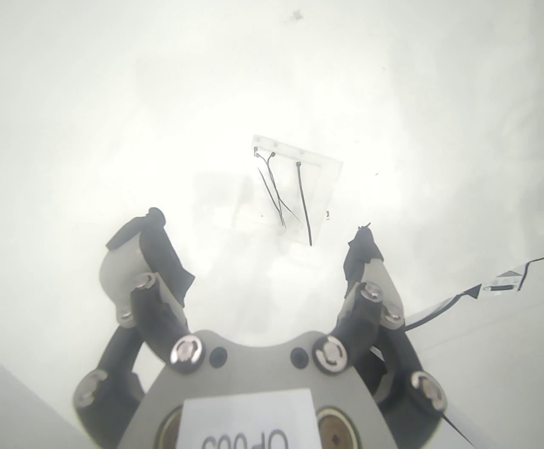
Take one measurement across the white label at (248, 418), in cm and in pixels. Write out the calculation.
Physical span ≈ 3.3 cm
Opposite edges: (181, 418), (315, 418)
Apparent span = 315 - 181 = 134 px
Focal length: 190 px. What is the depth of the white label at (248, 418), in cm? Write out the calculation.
Depth = focal length * physical span / apparent span = 190 * 3.3 / 134 = 4.7 cm
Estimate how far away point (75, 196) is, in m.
0.210
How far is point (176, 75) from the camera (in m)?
0.193
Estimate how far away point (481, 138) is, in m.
0.235
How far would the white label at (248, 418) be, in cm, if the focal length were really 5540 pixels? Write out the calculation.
Depth = focal length * physical span / apparent span = 5540 * 3.3 / 134 = 136.4 cm
